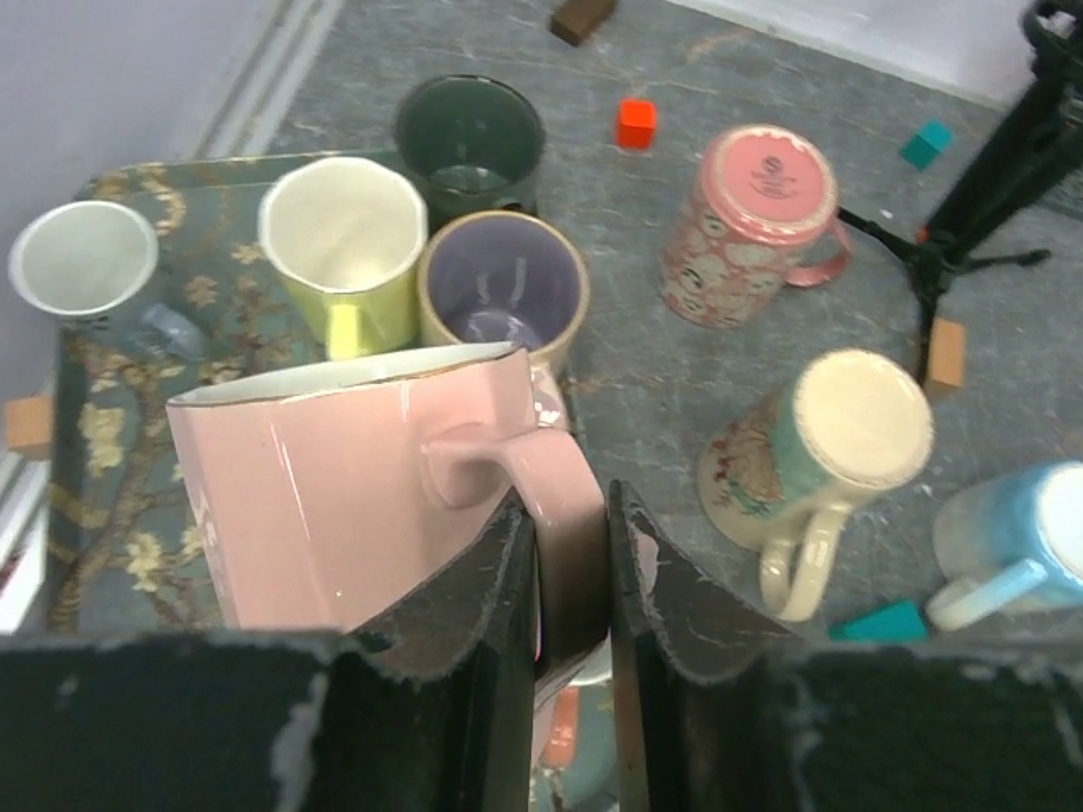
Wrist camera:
Q1. teleop here, will the pink faceted mug at 764,202 fit between the pads at 7.2 inches open?
A1. yes

Q2. Quick check: how far is the small wooden block at 26,413 from the pink faceted mug at 764,202 (inches)? Just the number.
A2. 17.6

Q3. Along the viewing direction, how far away is the blue-grey mug at 1038,533 (inches)? Just the number.
A3. 16.1

